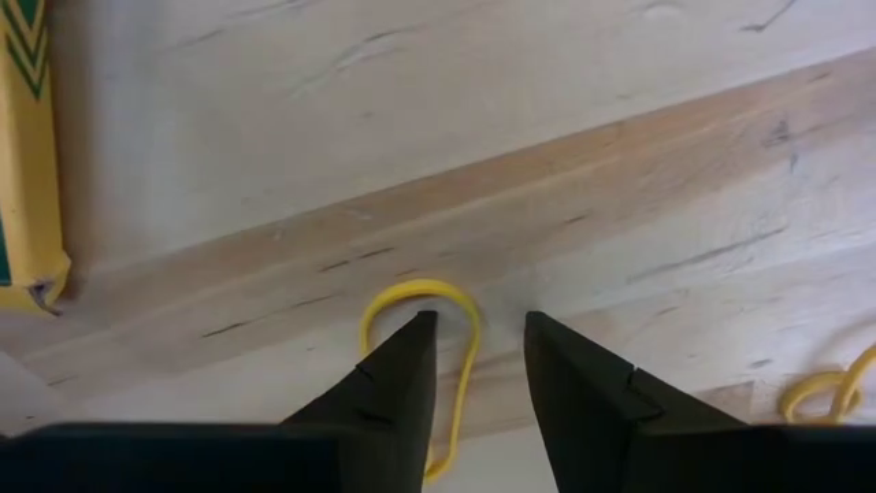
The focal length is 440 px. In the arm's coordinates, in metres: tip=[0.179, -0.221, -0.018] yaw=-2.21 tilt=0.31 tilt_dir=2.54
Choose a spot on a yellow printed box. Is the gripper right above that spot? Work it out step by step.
Yellow printed box: at (34, 262)
Spot straight below the gripper: (482, 327)
Gap right in the picture ≈ -0.085 m
Gap up in the picture ≈ 0.031 m
Picture right, in the arm's axes = (cos(yaw), sin(yaw)) = (cos(-2.21), sin(-2.21)) = (-0.597, -0.803)
Picture up, in the arm's axes = (-sin(yaw), cos(yaw)) = (0.803, -0.597)
Move = gap right × picture right + gap up × picture up = -0.085 × (-0.597, -0.803) + 0.031 × (0.803, -0.597) = (0.076, 0.050) m
New position = tip + move = (0.179, -0.221) + (0.076, 0.050) = (0.255, -0.171) m
Distance to move = √(0.076² + 0.050²) = 0.091 m
Lined up (within 0.02 m)? 0.091 ≥ 0.02, so no
